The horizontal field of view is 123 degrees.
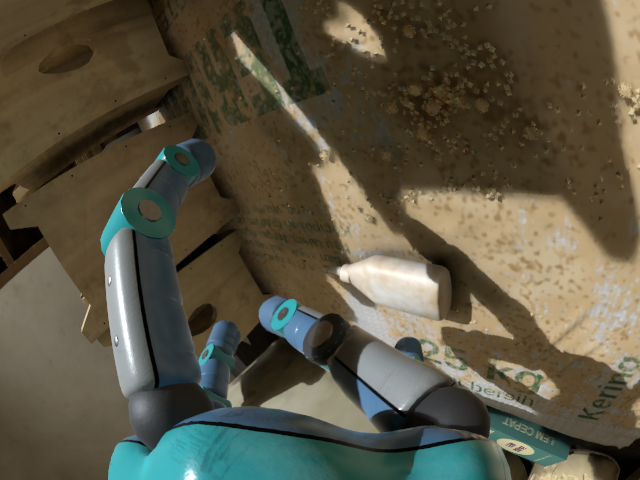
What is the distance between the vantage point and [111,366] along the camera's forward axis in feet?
3.968

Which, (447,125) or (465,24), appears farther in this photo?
(447,125)

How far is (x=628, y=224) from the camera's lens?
68 millimetres

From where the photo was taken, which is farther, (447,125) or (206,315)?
(206,315)

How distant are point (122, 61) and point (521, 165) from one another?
0.764ft

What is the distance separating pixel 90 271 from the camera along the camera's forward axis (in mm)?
161

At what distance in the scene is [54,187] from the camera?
0.454 feet

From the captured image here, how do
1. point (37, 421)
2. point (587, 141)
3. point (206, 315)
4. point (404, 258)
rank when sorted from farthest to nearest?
point (37, 421)
point (206, 315)
point (404, 258)
point (587, 141)

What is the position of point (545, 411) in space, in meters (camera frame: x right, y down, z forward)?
(0.163, 0.124, 0.146)

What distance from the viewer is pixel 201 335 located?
0.255m

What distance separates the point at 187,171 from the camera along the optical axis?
0.262 feet

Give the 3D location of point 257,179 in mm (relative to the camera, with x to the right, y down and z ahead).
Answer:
(-45, -43, 208)

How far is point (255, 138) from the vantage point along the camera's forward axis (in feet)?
0.596

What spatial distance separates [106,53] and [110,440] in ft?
6.504

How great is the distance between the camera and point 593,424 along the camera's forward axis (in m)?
0.118

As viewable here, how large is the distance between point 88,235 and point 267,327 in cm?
14.9

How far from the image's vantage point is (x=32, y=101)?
10.4cm

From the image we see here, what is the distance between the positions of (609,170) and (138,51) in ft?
0.863

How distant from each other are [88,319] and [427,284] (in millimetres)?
218

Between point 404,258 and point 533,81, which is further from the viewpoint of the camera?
point 404,258

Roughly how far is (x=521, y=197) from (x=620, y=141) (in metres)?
0.047

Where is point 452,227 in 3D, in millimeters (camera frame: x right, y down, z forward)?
(61, -6, 127)

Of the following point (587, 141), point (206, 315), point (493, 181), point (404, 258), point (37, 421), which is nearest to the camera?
point (587, 141)
